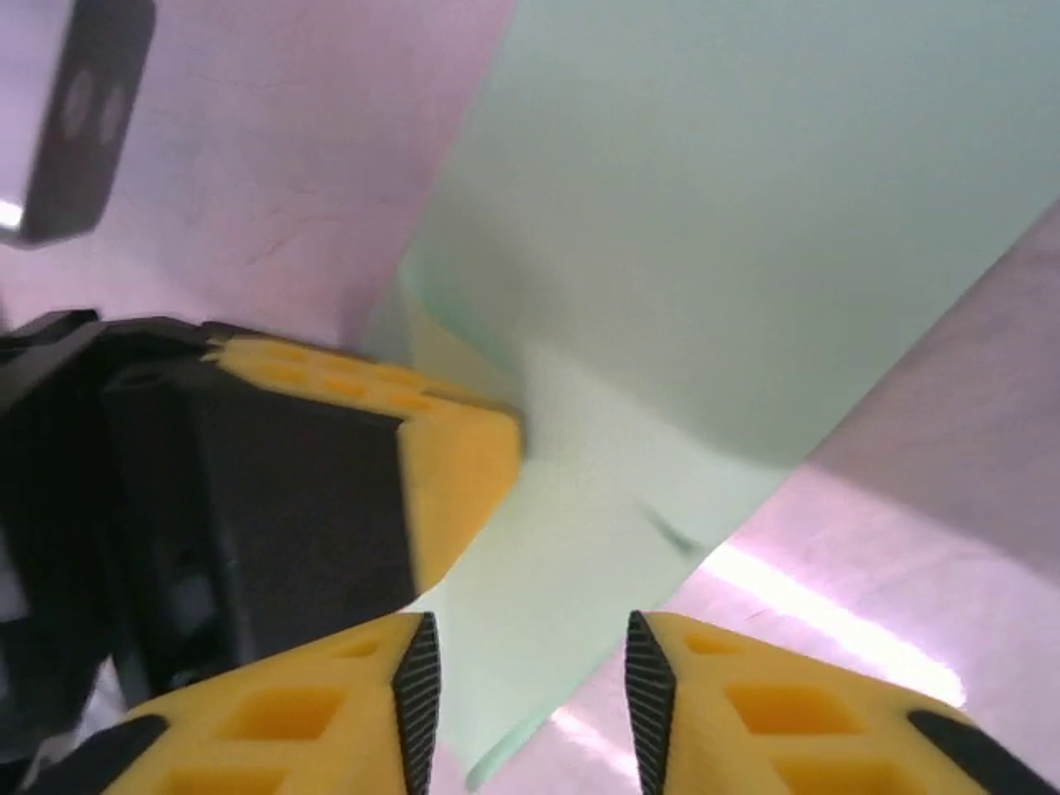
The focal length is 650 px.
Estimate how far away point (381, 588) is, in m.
0.118
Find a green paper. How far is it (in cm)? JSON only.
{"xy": [708, 207], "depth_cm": 12.0}
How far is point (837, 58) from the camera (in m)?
0.104
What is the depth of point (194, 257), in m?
0.200
